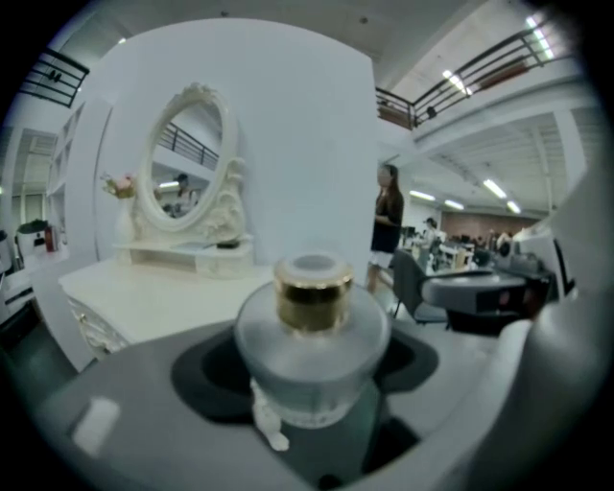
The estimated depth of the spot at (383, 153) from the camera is 2589 millimetres.
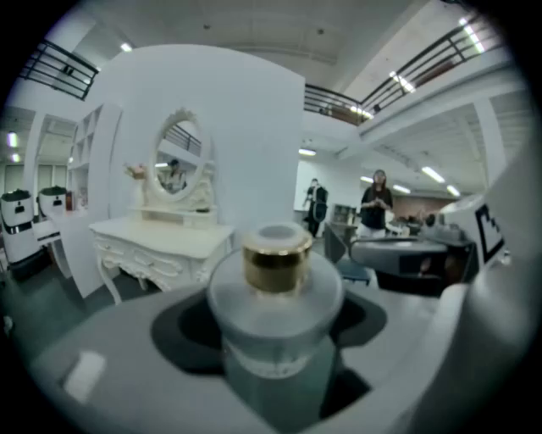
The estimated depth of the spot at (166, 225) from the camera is 660 millimetres.
